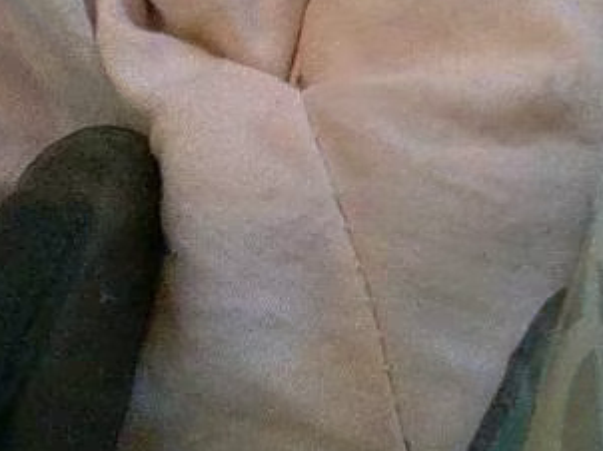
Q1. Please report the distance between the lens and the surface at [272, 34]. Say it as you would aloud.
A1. Ten centimetres.

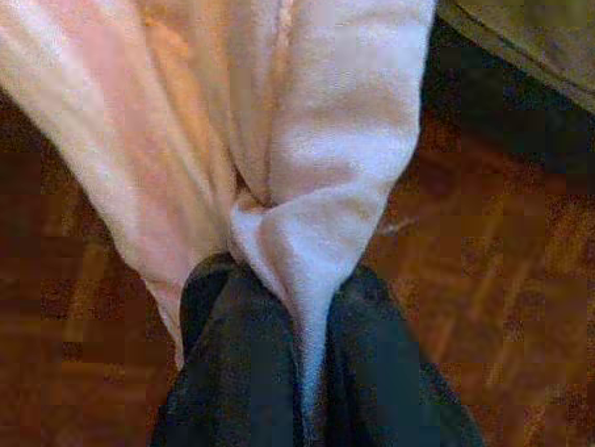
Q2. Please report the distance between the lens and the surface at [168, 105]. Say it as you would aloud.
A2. Ten centimetres.

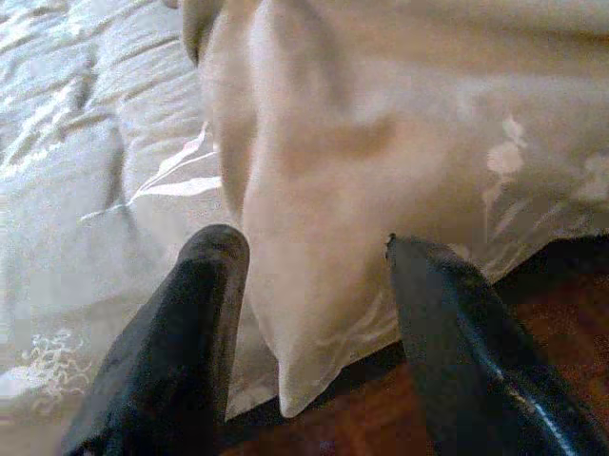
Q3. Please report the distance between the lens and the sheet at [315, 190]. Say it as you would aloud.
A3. Eighteen centimetres.

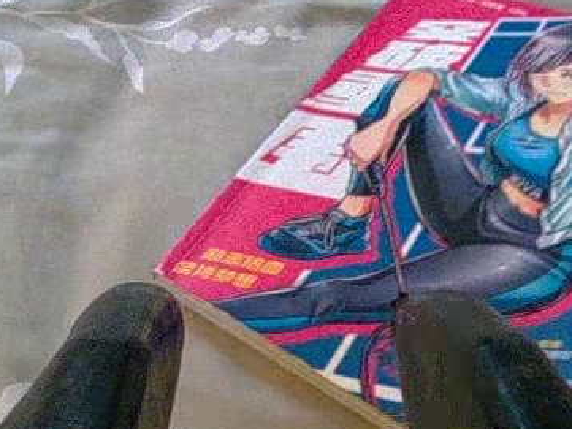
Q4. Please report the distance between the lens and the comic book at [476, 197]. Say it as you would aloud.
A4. Twenty centimetres.

